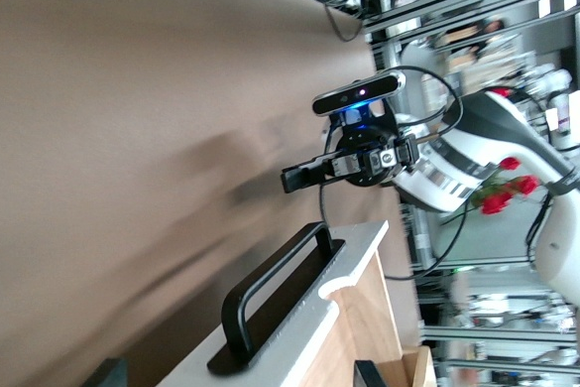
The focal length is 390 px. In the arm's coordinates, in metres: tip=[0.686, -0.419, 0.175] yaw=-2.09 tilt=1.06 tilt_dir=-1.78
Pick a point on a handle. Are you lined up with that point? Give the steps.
Handle: at (233, 312)
Going straight down, the gripper lands at: (17, 343)
Error right in the image ≈ 0.051 m
Error up in the image ≈ 0.020 m
Image right, in the arm's axes = (cos(yaw), sin(yaw)) = (cos(-2.09), sin(-2.09)) = (-0.496, -0.868)
Image up, in the arm's axes = (-sin(yaw), cos(yaw)) = (0.868, -0.496)
Move = error right × image right + error up × image up = 0.051 × (-0.496, -0.868) + 0.020 × (0.868, -0.496) = (-0.008, -0.054) m
New position = tip + move = (0.686, -0.419) + (-0.008, -0.054) = (0.678, -0.473) m
Distance to move = √((-0.008)² + (-0.054)²) = 0.055 m
Lined up (within 0.02 m)? 0.055 ≥ 0.02, so no
